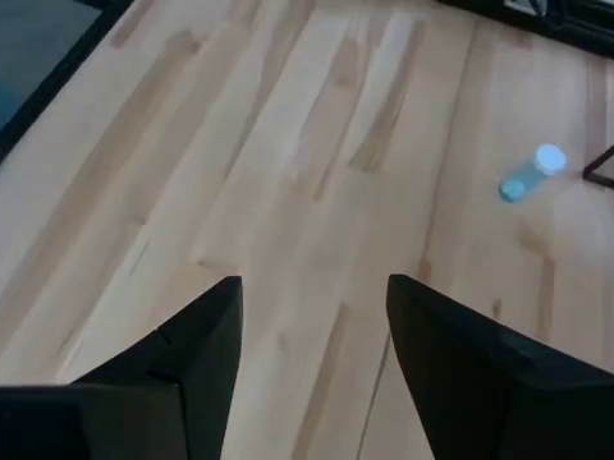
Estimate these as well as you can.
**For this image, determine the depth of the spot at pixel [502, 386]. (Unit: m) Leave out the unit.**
0.063

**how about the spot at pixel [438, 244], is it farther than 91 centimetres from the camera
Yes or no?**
No.

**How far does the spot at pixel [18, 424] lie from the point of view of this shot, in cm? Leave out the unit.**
3.3

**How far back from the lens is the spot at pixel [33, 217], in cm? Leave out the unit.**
33.2

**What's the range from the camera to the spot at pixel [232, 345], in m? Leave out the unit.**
0.091

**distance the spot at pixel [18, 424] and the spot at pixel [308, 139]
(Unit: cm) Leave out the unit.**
38.7

